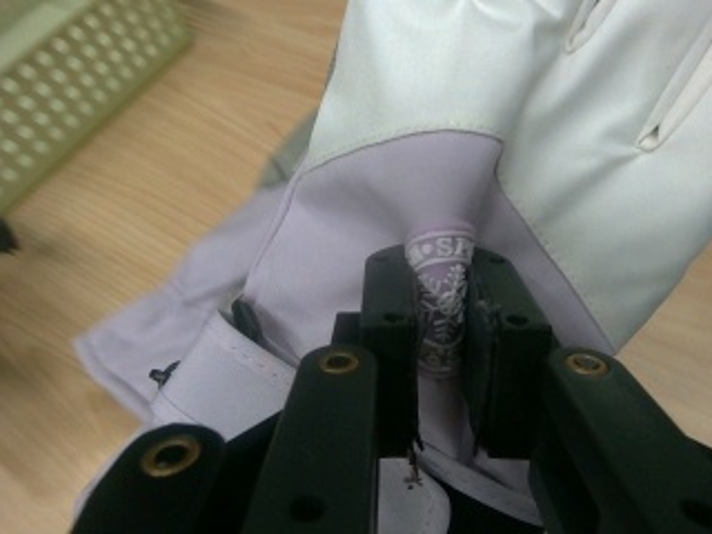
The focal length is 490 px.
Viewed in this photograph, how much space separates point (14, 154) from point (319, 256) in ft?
1.162

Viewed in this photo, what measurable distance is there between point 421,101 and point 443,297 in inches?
1.57

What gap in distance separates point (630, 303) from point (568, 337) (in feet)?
0.053

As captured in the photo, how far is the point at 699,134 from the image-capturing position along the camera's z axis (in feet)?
0.319

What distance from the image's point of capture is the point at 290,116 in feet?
1.267

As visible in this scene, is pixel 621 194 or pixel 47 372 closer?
pixel 621 194

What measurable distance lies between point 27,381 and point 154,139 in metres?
0.198

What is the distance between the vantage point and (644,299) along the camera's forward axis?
109 millimetres

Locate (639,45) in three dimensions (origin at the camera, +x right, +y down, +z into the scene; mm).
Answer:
(58, -46, 95)

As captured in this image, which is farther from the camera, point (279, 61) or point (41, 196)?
point (279, 61)

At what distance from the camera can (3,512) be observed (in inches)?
10.81

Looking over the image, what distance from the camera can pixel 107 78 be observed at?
396 mm

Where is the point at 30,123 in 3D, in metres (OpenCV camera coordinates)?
(-0.234, -0.104, 0.362)

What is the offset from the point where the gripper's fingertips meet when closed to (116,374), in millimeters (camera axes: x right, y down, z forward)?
(-160, 59, 189)

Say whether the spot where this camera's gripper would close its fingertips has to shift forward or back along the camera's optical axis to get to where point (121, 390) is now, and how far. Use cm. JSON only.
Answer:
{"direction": "forward", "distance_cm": 18.4}

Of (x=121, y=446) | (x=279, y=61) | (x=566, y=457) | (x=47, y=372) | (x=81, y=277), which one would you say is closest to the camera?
(x=566, y=457)

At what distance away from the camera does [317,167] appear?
10.9 cm

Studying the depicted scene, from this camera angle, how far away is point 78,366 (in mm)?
310

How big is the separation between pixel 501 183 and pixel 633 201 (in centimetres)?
2.9

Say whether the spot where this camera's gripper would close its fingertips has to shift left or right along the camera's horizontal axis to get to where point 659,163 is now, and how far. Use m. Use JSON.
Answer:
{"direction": "right", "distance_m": 0.050}

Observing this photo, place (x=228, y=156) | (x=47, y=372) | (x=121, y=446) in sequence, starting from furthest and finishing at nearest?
(x=228, y=156), (x=47, y=372), (x=121, y=446)

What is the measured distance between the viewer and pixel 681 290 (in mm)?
270

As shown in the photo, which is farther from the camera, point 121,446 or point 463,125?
point 121,446

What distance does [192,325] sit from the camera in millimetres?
306

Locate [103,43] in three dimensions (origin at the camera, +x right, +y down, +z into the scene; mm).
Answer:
(-192, -171, 380)

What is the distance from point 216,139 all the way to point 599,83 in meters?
0.335

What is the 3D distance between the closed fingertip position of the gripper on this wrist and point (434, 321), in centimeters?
2.1
